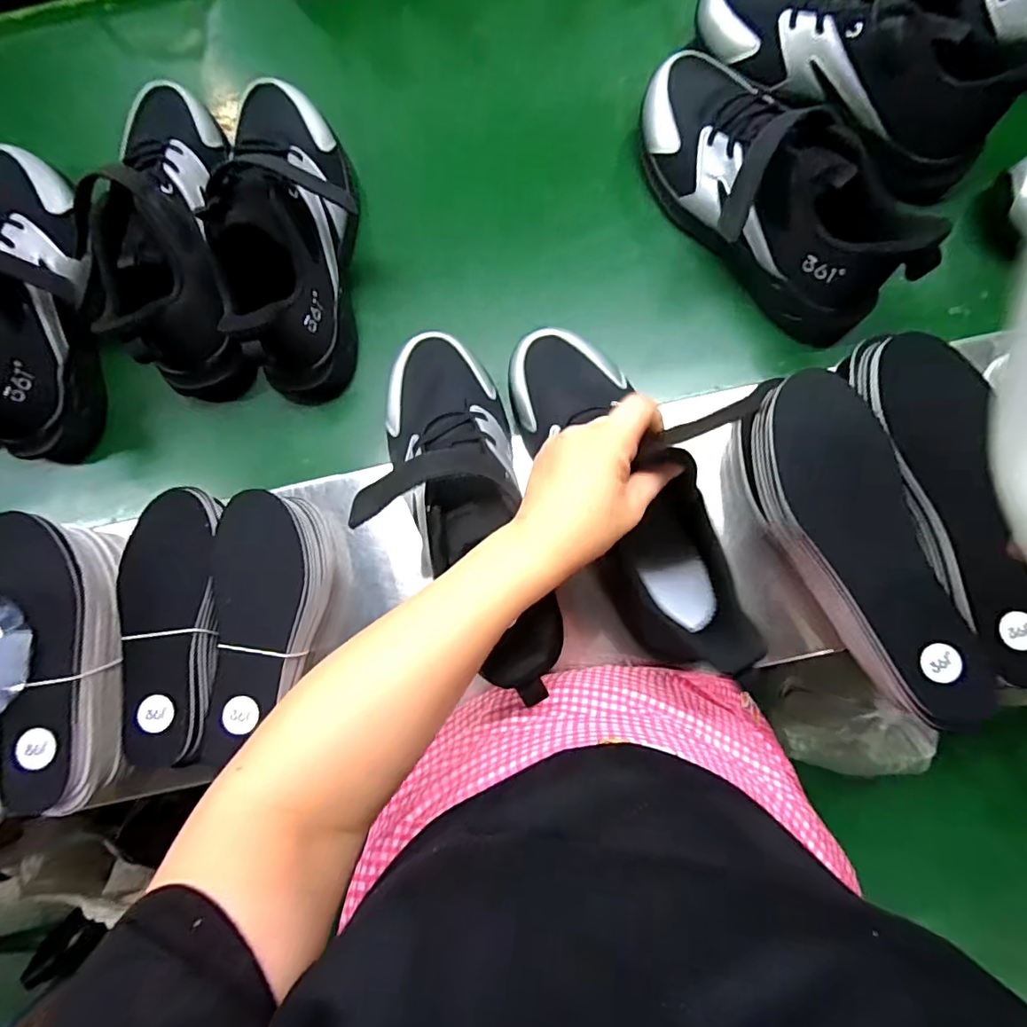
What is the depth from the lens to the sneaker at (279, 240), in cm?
47.0
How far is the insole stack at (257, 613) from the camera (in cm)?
43.0
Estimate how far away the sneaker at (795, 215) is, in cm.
44.6
